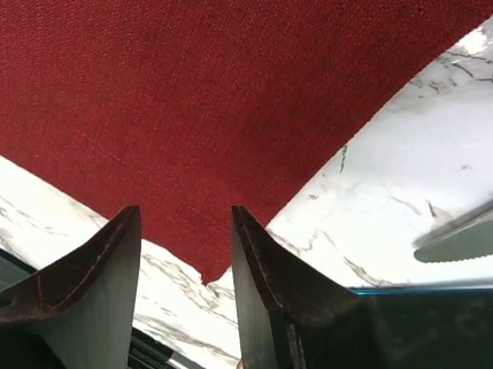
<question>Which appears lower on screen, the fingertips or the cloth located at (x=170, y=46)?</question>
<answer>In the camera image, the fingertips appear lower than the cloth located at (x=170, y=46).</answer>
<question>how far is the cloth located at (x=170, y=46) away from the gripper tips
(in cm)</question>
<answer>That's about 5.7 cm.</answer>
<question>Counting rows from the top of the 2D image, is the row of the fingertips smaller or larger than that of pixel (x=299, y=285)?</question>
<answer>The row number is smaller for the fingertips.</answer>
